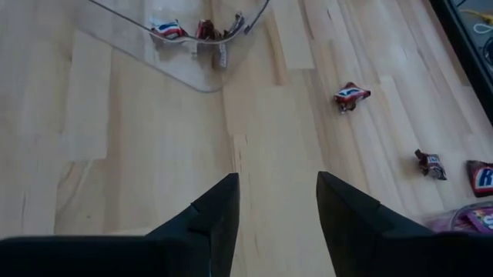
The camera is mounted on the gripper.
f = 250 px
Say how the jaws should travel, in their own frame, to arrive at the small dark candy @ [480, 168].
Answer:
right: 0.288 metres / down: 0.091 metres / forward: 0.192 metres
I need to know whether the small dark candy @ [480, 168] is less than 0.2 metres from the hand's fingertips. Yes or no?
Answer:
no
